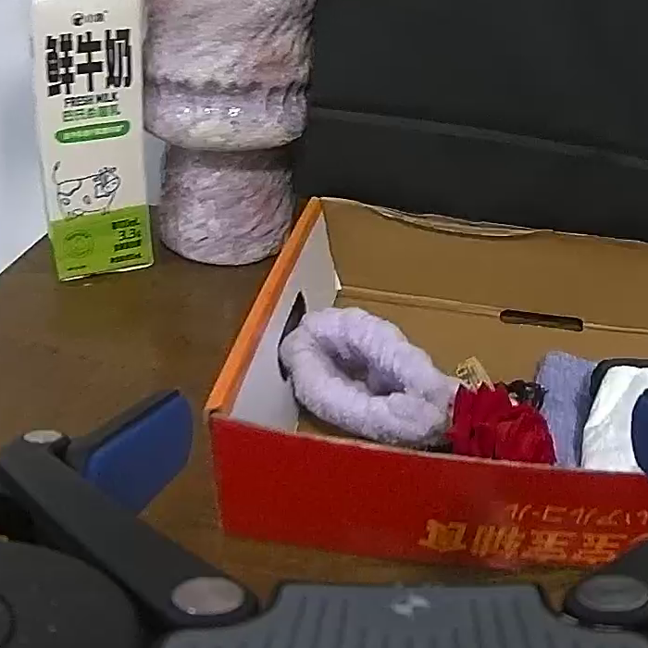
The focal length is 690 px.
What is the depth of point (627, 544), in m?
0.25
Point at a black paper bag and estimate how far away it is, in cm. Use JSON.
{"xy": [517, 23], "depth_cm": 40.7}
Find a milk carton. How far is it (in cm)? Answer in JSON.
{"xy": [92, 106], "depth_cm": 40.3}
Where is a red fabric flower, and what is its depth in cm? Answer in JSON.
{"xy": [498, 425], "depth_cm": 28.5}
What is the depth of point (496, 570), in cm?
26.5
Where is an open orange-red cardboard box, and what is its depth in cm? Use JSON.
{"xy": [370, 495], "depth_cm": 24.8}
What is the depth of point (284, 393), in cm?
32.4
